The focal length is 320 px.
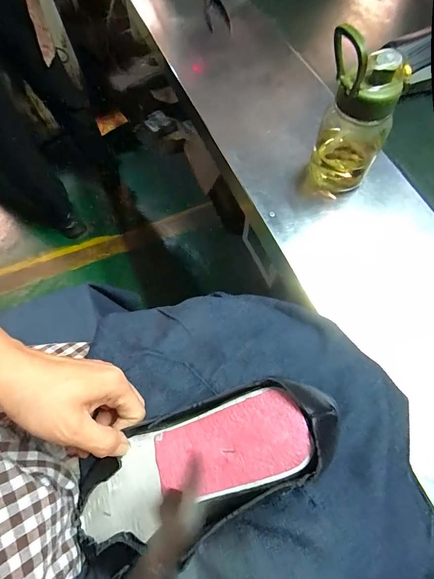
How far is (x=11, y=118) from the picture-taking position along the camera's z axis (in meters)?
1.33

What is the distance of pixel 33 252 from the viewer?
4.334 ft

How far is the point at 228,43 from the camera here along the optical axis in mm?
1439

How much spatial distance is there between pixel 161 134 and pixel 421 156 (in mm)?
1185

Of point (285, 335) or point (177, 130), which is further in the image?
point (177, 130)

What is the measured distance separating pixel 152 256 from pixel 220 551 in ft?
3.73

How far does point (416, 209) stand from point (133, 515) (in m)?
0.54

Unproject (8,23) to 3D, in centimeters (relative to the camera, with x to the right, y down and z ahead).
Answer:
(-60.1, -76.6, 92.7)

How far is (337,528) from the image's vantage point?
256 millimetres

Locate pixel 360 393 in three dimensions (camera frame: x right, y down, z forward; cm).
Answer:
(14.5, 10.5, 32.6)

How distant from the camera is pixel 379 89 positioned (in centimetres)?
37.3

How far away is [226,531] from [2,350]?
0.23m

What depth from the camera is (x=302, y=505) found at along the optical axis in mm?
267

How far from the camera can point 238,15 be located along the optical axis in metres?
1.20

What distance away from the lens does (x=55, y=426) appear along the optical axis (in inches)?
9.14

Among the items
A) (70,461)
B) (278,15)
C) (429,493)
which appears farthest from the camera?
(278,15)

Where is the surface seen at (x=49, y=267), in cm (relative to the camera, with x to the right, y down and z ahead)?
(-66.9, -9.0, 128.7)

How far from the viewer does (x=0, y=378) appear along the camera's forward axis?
23.0 cm

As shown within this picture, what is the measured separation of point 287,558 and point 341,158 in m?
0.48

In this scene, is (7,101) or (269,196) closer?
(269,196)

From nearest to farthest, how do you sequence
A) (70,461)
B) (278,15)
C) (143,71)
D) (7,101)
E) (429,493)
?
(70,461), (429,493), (278,15), (7,101), (143,71)

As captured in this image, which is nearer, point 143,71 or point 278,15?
point 278,15

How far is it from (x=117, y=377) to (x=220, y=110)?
1.81 m
